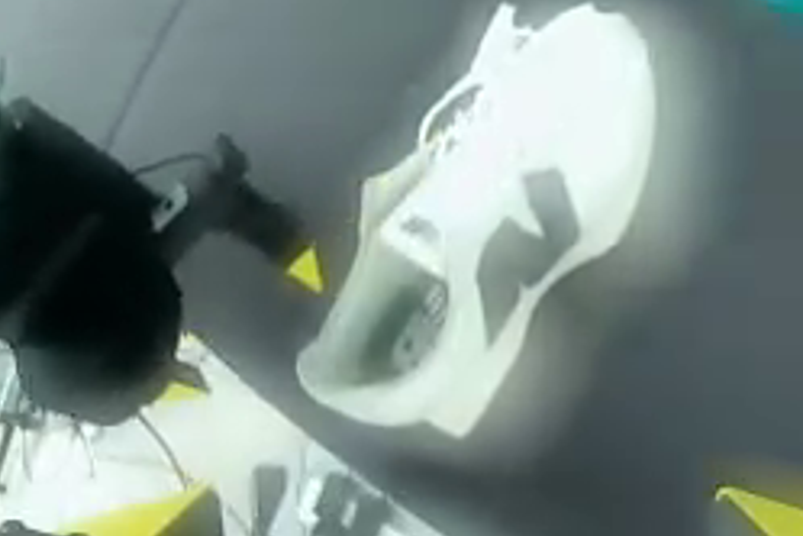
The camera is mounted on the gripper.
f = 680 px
Operator: How much is the width of the sneaker at (520, 179)?
Robot: about 0.114 m
Operator: How long is the sneaker at (520, 179), measured along its longest visible side?
Robot: about 0.283 m
Operator: i need the depth for the sneaker at (520, 179)
Robot: about 0.366 m
